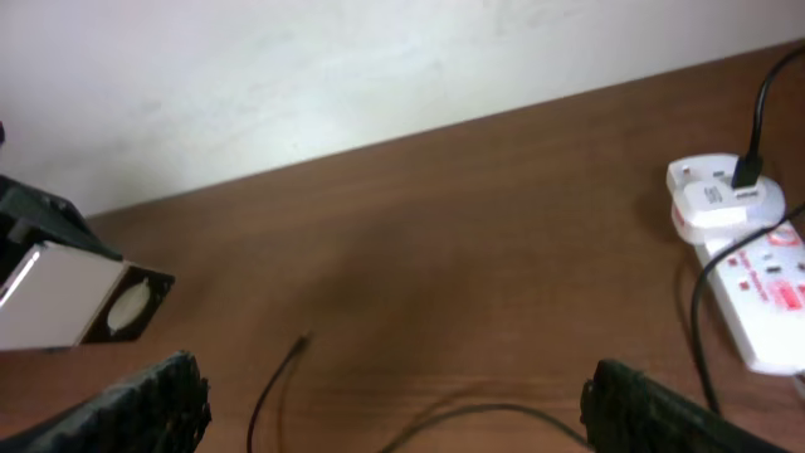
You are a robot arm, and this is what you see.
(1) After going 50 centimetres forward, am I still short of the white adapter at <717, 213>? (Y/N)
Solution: N.
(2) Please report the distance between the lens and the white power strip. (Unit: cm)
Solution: 31.0
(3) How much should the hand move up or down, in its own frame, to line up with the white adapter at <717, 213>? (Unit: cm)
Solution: 5.3 down
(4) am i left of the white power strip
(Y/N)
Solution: Y.
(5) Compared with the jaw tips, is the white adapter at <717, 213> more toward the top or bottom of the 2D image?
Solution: Top.
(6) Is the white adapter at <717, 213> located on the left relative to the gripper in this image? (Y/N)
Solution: N.
